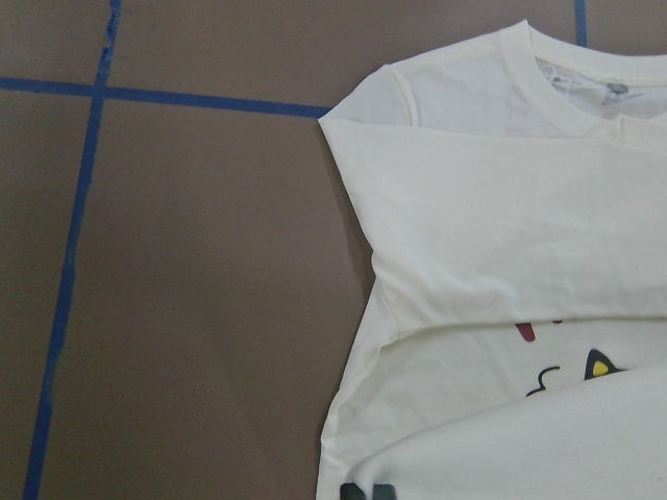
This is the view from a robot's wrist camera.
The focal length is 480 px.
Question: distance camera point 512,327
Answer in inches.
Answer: 14.5

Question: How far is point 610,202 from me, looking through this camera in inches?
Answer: 15.5

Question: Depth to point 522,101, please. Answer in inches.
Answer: 15.8

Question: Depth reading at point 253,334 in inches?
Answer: 14.0

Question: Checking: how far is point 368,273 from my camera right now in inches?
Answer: 14.6

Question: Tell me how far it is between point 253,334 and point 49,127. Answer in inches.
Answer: 8.9

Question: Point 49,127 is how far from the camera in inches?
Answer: 14.7

